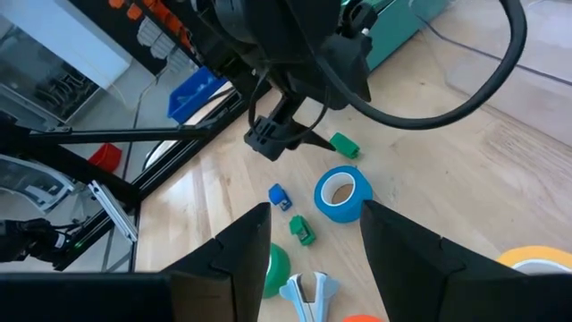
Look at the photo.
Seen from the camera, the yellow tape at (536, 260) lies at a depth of 0.196 meters.
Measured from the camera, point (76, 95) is 4.651 meters away.
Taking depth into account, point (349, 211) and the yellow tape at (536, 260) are 0.154 meters apart.
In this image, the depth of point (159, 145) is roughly 0.742 meters.
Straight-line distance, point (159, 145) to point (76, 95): 5.098 meters.
